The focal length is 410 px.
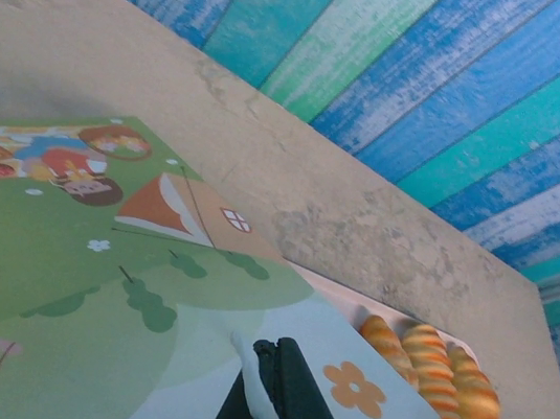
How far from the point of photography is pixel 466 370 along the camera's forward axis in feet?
1.659

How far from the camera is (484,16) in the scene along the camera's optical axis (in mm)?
486

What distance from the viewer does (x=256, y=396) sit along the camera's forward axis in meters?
0.067

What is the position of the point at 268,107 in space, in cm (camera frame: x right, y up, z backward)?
(-1.6, 14.0, -56.4)

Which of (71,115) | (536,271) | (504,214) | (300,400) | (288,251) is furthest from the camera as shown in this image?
(536,271)

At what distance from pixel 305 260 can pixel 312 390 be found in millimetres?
405

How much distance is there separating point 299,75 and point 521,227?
0.505m

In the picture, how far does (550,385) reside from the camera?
0.690m

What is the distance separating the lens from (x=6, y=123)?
1.065ft

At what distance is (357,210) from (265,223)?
173 millimetres

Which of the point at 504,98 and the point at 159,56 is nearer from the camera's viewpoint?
the point at 159,56

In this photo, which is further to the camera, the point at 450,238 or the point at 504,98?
the point at 450,238

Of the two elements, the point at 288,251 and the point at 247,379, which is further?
the point at 288,251

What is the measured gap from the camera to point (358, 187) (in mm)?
608

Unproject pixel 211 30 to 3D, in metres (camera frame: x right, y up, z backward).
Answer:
(-0.088, 0.232, -0.532)

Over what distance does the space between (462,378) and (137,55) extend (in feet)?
1.774

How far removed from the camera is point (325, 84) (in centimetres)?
57.4

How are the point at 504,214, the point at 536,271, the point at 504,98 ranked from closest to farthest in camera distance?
the point at 504,98, the point at 504,214, the point at 536,271

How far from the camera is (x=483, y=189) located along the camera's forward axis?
0.693 meters

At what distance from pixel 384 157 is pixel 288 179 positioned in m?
0.218

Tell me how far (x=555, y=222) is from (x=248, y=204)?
59.5 cm

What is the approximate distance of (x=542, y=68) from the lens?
1.722 ft

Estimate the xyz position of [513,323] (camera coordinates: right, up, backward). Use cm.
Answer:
(40.7, -19.9, -71.0)
